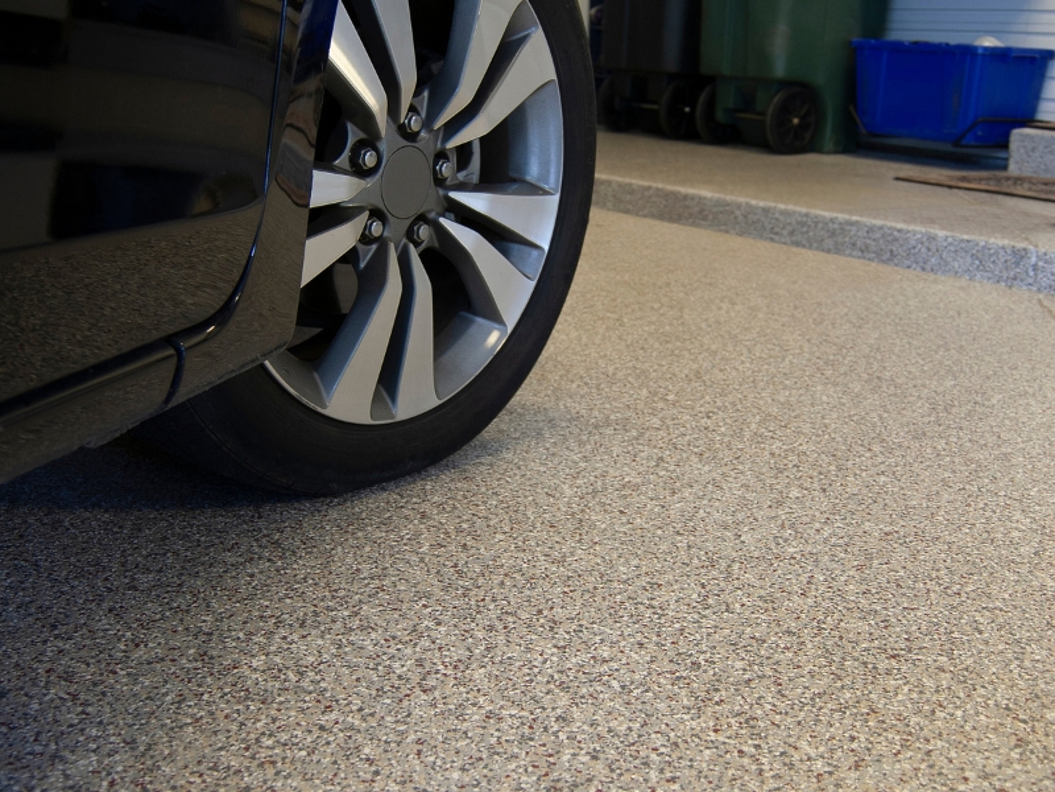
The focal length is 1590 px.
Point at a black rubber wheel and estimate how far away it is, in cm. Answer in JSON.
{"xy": [791, 120], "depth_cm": 446.8}
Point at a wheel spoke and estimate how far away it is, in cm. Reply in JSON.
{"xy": [361, 341], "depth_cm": 156.3}
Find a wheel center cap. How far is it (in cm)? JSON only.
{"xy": [406, 182], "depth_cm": 157.3}
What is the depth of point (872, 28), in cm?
448.7
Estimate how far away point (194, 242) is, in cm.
125.5
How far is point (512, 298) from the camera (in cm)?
170.7
